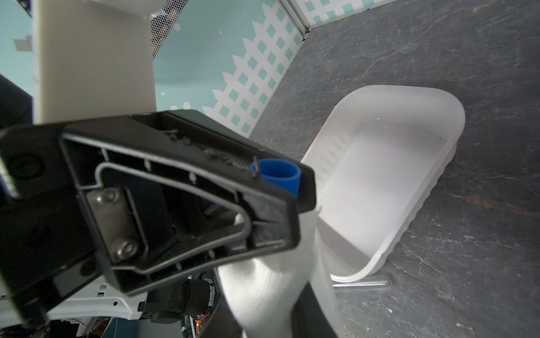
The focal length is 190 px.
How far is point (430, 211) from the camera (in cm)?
23.2
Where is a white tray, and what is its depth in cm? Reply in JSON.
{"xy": [379, 154], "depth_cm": 30.0}
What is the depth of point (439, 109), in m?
0.226
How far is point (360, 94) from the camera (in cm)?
29.9
